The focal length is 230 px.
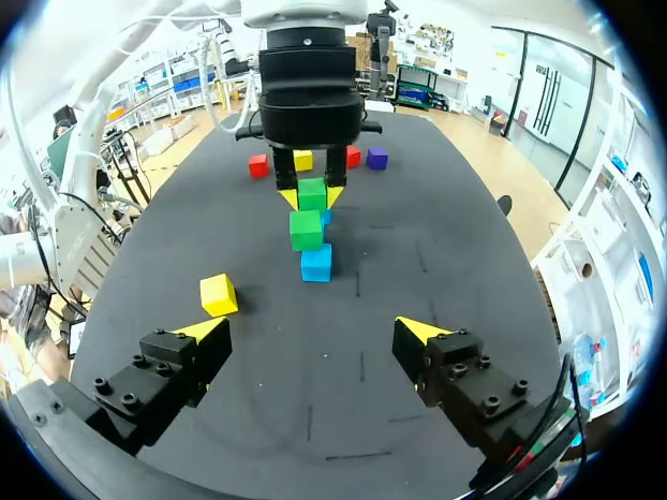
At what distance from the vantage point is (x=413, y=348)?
0.275ft

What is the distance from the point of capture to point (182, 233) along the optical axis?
0.280m

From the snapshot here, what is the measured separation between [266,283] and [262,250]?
0.048 meters

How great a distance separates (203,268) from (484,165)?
2925 millimetres

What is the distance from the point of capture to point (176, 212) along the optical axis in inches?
12.06

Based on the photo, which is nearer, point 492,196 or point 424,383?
point 424,383

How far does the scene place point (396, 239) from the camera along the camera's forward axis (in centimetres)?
28.8

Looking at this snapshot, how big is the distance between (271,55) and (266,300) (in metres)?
0.223

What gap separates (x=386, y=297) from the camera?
23.7 cm

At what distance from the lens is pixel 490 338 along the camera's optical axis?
202 mm

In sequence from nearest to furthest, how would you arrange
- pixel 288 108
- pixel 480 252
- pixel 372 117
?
pixel 288 108 → pixel 480 252 → pixel 372 117

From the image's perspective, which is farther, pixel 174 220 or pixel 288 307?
pixel 174 220

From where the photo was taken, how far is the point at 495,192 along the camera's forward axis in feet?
5.945

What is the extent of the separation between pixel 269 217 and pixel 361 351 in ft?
0.693

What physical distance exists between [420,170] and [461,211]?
0.124 metres

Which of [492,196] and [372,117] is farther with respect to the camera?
[372,117]

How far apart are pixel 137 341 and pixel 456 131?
3.850 meters

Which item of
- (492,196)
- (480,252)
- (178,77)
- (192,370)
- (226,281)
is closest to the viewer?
(192,370)

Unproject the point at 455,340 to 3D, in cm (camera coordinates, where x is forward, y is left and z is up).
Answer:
(7.0, -4.5, -3.4)

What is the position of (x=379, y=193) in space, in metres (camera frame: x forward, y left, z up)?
(0.346, -0.073, 0.088)

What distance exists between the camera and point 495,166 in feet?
7.158

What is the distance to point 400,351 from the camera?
97 millimetres

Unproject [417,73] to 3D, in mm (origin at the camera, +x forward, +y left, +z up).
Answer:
(3175, -1712, 3378)
